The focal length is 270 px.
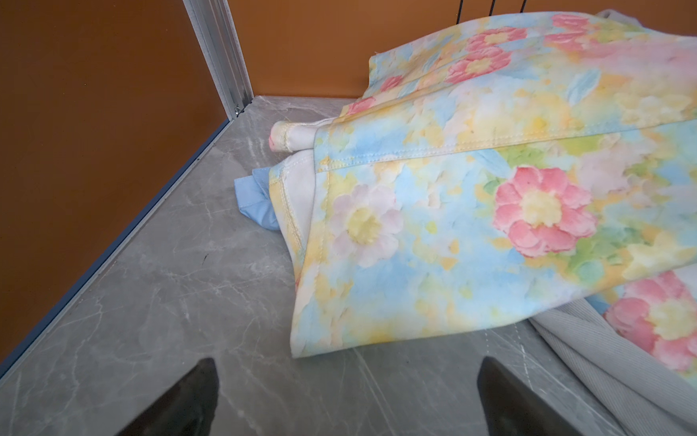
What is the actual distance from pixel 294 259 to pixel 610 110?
0.675 ft

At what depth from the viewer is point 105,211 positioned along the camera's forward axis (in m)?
0.286

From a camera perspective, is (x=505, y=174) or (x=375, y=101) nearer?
(x=505, y=174)

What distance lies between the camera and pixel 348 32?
38.3cm

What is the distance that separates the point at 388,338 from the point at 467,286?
48 millimetres

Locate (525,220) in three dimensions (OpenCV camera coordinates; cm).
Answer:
(9.2, 0.1, 13.8)

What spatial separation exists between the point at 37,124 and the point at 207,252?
6.90 inches

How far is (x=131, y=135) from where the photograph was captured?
0.306 m

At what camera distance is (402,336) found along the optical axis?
0.139 metres

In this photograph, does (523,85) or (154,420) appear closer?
(154,420)

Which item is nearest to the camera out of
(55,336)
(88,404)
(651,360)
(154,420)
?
(154,420)

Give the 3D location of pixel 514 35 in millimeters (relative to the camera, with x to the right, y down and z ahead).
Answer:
(135, -139, 218)

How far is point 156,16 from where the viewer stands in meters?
0.321

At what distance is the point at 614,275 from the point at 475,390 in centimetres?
8.7

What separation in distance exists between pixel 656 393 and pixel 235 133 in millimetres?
412

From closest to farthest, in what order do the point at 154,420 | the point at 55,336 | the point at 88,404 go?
the point at 154,420 → the point at 88,404 → the point at 55,336

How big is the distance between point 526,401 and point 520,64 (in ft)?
0.612

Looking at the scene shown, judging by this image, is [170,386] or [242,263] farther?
[242,263]

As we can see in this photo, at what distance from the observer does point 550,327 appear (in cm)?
14.5

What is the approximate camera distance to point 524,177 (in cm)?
14.6

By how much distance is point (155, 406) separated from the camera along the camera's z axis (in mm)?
69

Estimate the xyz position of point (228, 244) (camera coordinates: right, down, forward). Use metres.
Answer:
(-0.103, 0.021, 0.230)

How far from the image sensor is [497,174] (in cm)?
15.1
